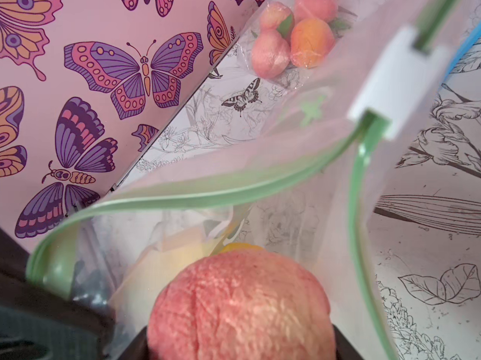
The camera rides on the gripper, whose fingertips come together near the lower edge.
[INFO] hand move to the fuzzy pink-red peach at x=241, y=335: right: 0.000 m, up: 0.025 m and back: 0.016 m
